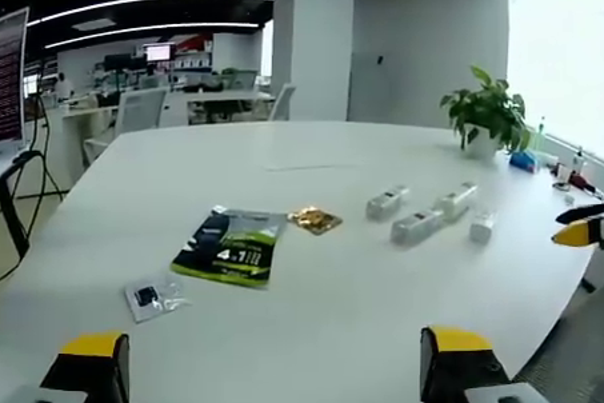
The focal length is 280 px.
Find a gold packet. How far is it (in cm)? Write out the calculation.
Position in the image: (311, 218)
Opposite edges: (293, 212), (332, 227)
Span in pixels = √((332 - 293)² + (227 - 212)²) = 42 px
True span ≈ 6.6 cm
Distance from the camera = focal length · true span / span in pixels = 280 · 6.6 / 42 = 44.0 cm
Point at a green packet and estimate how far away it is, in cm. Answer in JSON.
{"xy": [231, 250], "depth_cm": 35.0}
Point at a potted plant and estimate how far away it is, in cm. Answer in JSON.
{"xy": [482, 111], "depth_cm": 78.2}
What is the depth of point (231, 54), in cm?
533.5
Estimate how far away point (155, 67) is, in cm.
448.1
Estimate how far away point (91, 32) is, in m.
4.274
